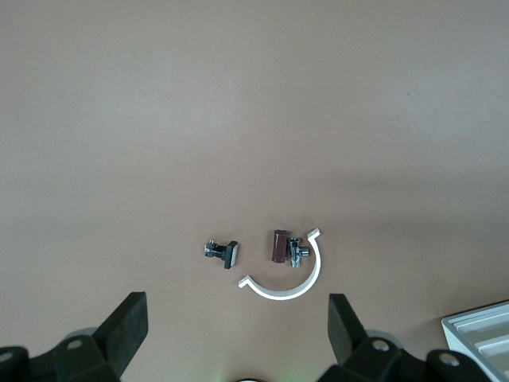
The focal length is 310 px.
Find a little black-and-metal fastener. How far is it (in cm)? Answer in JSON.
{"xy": [222, 252], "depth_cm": 62.0}
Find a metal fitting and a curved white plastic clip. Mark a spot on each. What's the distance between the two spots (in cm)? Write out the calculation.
Metal fitting: at (295, 253), depth ~ 61.2 cm
Curved white plastic clip: at (300, 290), depth ~ 62.8 cm
Gap across the image ~ 7.9 cm
Depth gap = 62.8 - 61.2 = 1.6 cm
Distance = sqrt(gap across the image**2 + depth gap**2) = sqrt(7.9**2 + 1.6**2) = 8.1 cm
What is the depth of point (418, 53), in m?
0.551
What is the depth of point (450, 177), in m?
0.587
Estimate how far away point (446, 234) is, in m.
0.607
